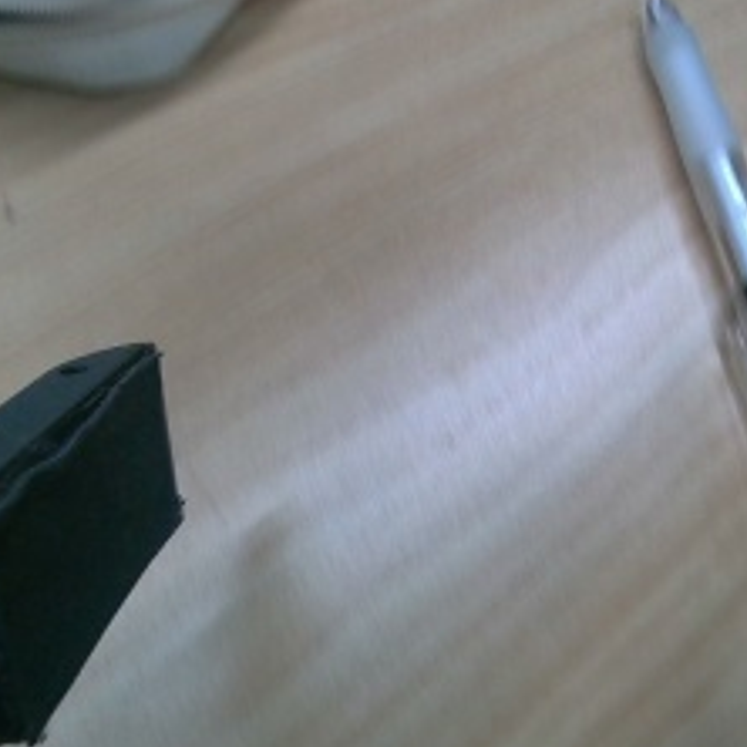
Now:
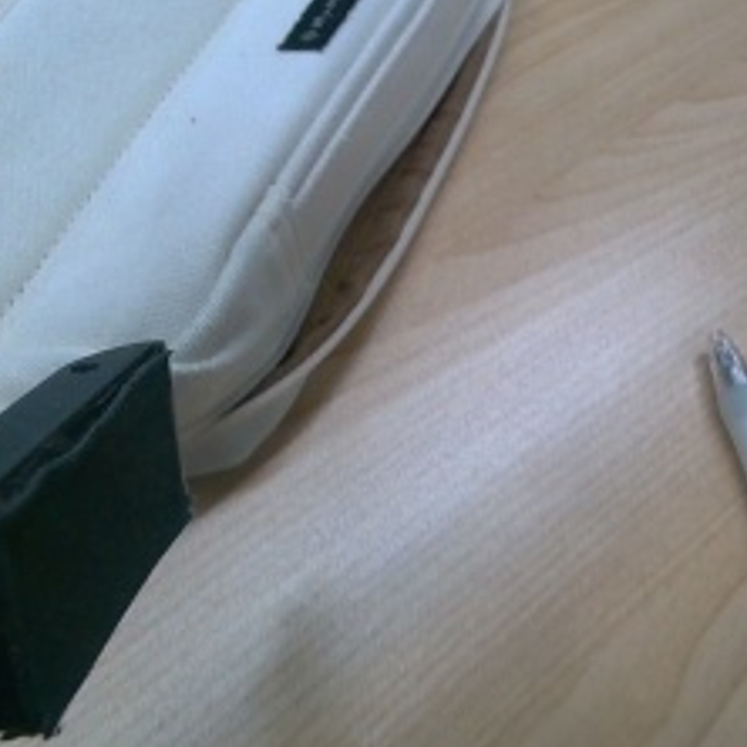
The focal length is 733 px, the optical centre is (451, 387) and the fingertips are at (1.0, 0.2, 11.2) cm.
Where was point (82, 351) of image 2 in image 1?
out of view
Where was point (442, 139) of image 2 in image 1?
out of view
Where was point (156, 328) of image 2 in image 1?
out of view
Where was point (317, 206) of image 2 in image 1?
out of view
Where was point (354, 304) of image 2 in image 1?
out of view
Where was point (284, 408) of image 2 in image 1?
[205, 23]
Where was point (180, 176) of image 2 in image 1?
out of view
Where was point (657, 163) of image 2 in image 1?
out of view
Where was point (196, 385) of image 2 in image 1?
out of view
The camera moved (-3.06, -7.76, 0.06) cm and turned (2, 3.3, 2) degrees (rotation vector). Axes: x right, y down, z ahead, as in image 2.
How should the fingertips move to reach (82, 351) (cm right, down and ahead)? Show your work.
Same point in image 1: out of view, so can't triangulate
Estimated depth ≈ 12.9 cm
Right of the camera = (x − centre x) × depth ÷ focal length = (82 − 451) × 12.9 ÷ 733 = -6.5 cm
Down from the camera = (y − centre y) × depth ÷ focal length = (351 − 387) × 12.9 ÷ 733 = -0.6 cm
From the fingertips = (right, down, depth) − fingertips = (-6.5, -0.6, 12.9) − (1.0, 0.2, 11.2) = (-7.5, -0.8, 1.7) cm
Between the fingers? no
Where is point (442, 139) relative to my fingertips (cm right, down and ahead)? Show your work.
Same point in image 1: out of view, so can't triangulate
Estimated depth ≈ 20.2 cm
Right of the camera = (x − centre x) × depth ÷ focal length = (442 − 451) × 20.2 ÷ 733 = -0.2 cm
Down from the camera = (y − centre y) × depth ÷ focal length = (139 − 387) × 20.2 ÷ 733 = -6.8 cm
From the fingertips = (right, down, depth) − fingertips = (-0.2, -6.8, 20.2) − (1.0, 0.2, 11.2) = (-1.2, -7.0, 9.0) cm
Between the fingers? no
